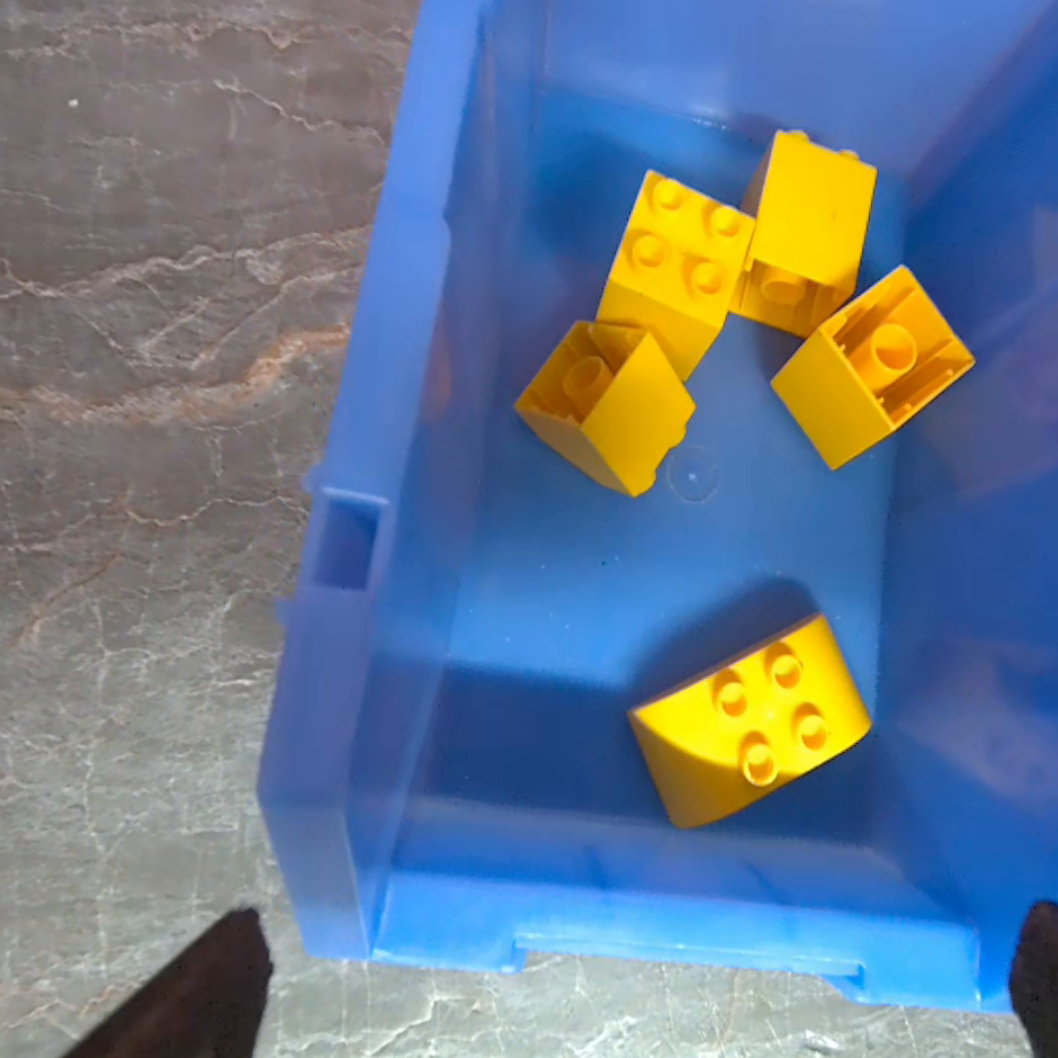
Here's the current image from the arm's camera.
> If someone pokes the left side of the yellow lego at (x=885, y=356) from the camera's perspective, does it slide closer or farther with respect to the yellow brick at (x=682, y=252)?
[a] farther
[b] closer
a
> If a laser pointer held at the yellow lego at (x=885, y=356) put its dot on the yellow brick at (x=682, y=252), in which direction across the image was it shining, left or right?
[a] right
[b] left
b
